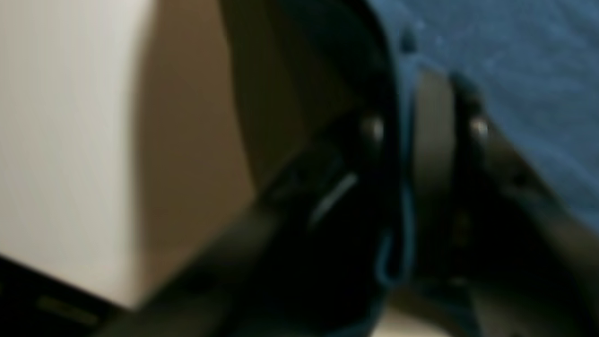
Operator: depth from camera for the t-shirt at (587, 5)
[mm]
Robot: About 197mm.
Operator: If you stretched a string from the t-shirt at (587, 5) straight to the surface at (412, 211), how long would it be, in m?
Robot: approx 0.170m
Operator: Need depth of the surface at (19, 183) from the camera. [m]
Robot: Roughly 0.183m.
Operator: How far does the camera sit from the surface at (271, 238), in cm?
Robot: The camera is 7.5cm from the surface at (271, 238).
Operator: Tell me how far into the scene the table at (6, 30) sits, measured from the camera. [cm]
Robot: Roughly 18.3cm from the viewpoint.
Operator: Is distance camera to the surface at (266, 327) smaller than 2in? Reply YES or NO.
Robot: NO
